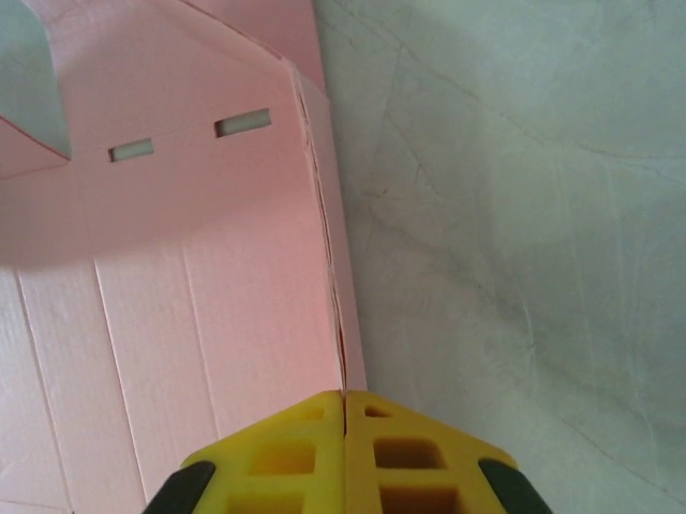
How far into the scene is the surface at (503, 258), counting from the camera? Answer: ~4.4 inches.
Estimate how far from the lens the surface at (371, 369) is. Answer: ~5.1 inches.
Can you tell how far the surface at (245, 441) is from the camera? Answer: ~2.7 inches.
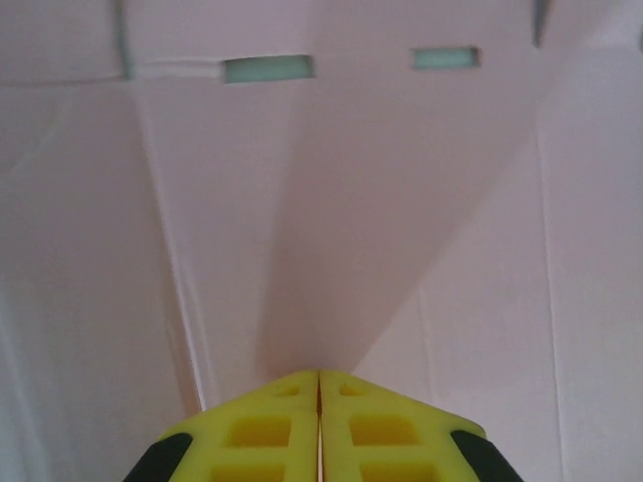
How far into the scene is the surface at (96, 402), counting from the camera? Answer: ~3.2 inches.
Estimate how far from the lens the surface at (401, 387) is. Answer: ~4.0 inches.
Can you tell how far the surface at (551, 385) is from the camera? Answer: ~4.7 inches.
